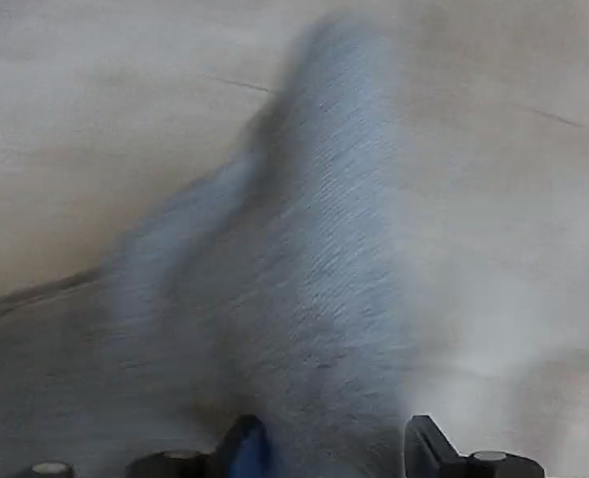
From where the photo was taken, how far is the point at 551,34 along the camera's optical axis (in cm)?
31.5

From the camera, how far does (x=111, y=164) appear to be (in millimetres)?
441

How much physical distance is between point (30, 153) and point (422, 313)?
414 mm

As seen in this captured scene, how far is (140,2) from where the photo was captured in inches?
23.56

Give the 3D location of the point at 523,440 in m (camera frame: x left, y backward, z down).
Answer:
(-0.087, -0.208, 0.076)

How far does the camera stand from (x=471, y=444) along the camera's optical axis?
0.217 m

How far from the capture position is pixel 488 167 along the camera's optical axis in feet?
0.934

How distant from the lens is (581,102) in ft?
0.917

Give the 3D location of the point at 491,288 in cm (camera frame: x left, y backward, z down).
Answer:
(-8.5, -24.9, 2.1)

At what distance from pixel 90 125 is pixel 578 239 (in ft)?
1.316

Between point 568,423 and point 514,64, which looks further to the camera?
point 514,64

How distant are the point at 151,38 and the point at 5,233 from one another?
0.724 ft

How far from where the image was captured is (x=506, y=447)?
0.688 feet

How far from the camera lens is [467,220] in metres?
0.273

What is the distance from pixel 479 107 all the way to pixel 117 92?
32.3 centimetres

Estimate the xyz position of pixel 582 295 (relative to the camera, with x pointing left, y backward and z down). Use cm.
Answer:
(-11.9, -22.8, 2.2)

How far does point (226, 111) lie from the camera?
40.8 cm

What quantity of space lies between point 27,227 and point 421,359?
0.343 metres

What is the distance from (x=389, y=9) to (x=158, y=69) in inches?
7.99

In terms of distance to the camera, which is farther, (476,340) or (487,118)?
(487,118)
